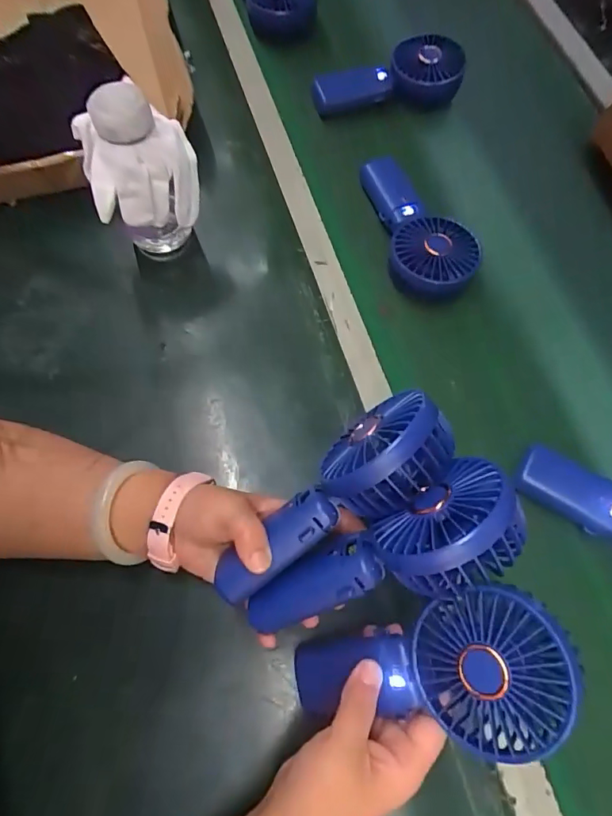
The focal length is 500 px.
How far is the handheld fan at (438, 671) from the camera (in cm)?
30.7
